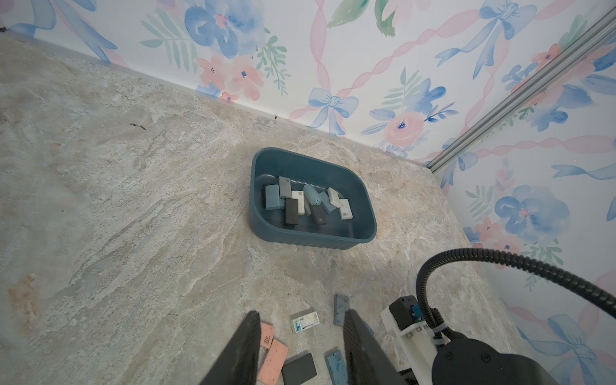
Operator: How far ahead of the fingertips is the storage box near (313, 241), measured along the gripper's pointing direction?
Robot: 22.8 centimeters
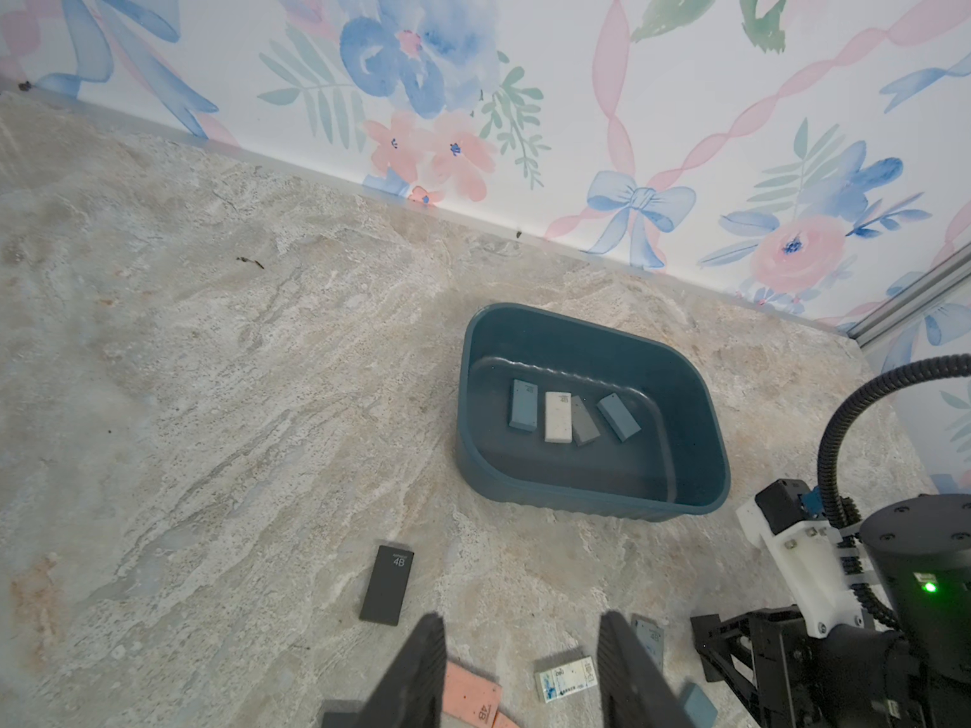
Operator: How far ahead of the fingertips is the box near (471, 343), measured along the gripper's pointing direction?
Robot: 25.9 centimeters
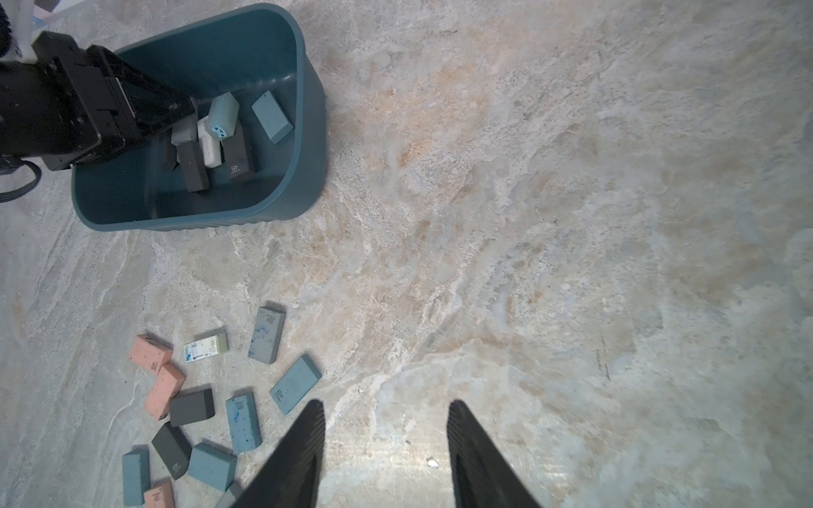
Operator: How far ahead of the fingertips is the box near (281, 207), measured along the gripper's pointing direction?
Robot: 15.3 centimeters
